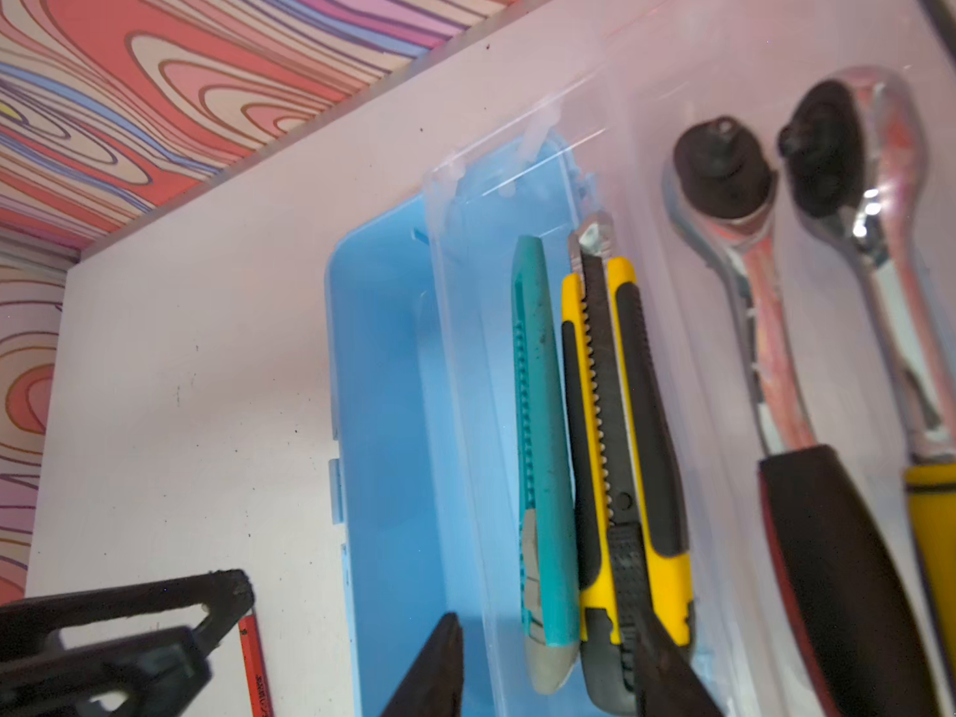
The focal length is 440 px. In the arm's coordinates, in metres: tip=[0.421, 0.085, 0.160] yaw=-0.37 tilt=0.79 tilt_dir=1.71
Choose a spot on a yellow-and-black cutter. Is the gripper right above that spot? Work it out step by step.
Yellow-and-black cutter: at (627, 483)
Spot straight below the gripper: (607, 583)
Gap right in the image ≈ 0.006 m
Gap up in the image ≈ 0.030 m
Image right, in the arm's axes = (cos(yaw), sin(yaw)) = (cos(-0.37), sin(-0.37)) = (0.932, -0.362)
Image up, in the arm's axes = (-sin(yaw), cos(yaw)) = (0.362, 0.932)
Move = gap right * image right + gap up * image up = 0.006 * (0.932, -0.362) + 0.030 * (0.362, 0.932) = (0.016, 0.026) m
New position = tip + move = (0.421, 0.085) + (0.016, 0.026) = (0.437, 0.111) m
Length of the move = sqrt(0.016^2 + 0.026^2) = 0.031 m
Lined up (within 0.02 m)? 0.031 >= 0.02, so no
